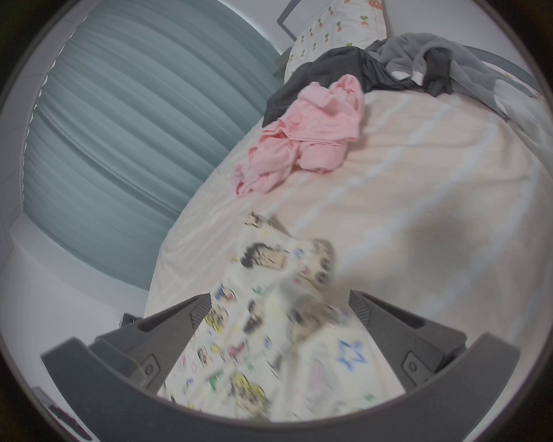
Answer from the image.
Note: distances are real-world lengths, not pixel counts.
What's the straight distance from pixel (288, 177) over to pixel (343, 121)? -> 0.136 meters.
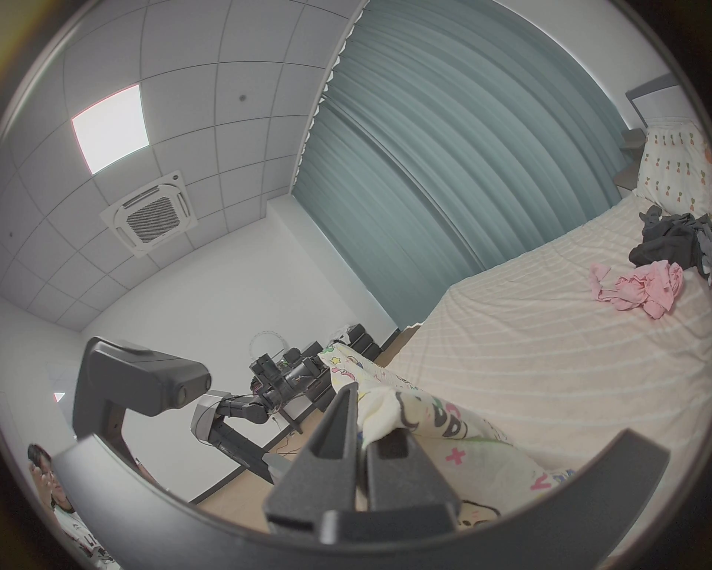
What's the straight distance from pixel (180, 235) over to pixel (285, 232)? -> 1.565 meters.
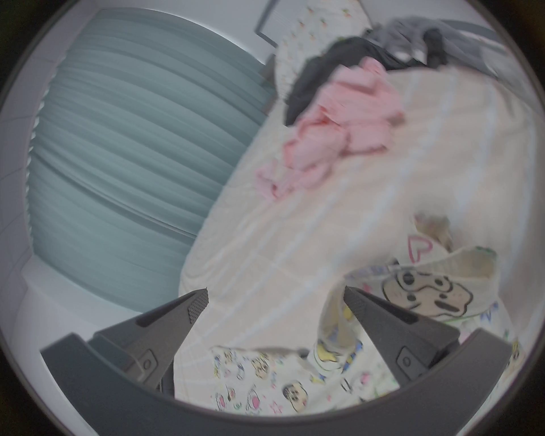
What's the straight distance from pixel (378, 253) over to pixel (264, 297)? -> 0.212 meters.
